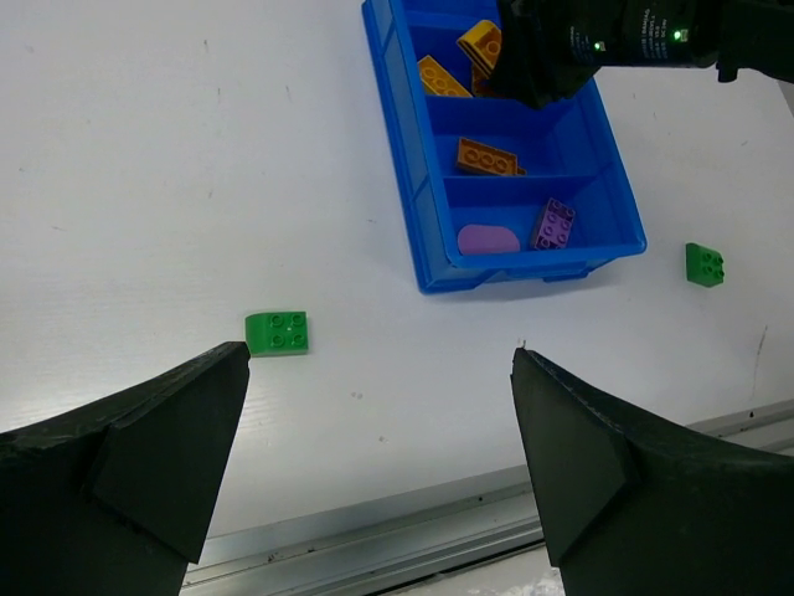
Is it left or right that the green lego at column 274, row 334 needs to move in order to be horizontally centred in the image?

Right.

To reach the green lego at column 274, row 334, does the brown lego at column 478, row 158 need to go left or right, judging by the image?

Left.

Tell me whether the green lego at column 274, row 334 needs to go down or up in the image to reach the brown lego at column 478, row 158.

Up.

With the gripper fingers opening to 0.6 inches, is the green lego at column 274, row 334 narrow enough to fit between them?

Nope.

